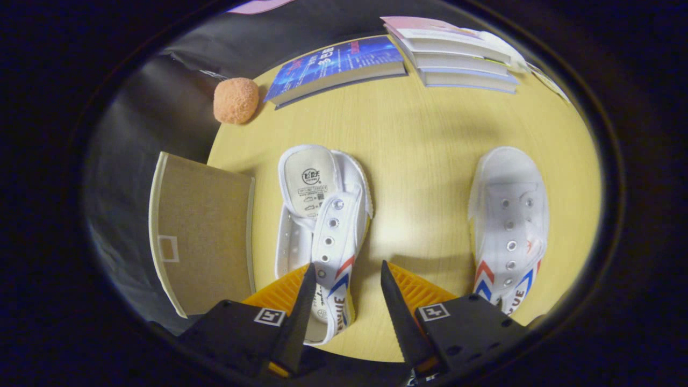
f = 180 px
[request] Report the depth value at the worktop at column 419, row 161. Tell me briefly.
[reply] Around 186 mm.
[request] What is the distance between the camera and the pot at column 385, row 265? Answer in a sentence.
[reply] I can't spot any pot.
